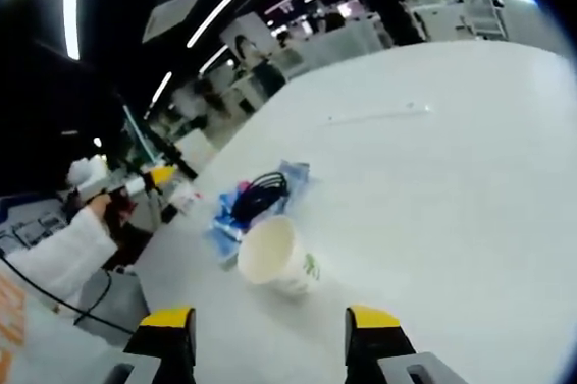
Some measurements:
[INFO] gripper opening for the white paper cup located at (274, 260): 6 cm
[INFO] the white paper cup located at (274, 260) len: 9 cm
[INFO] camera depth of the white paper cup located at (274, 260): 21 cm
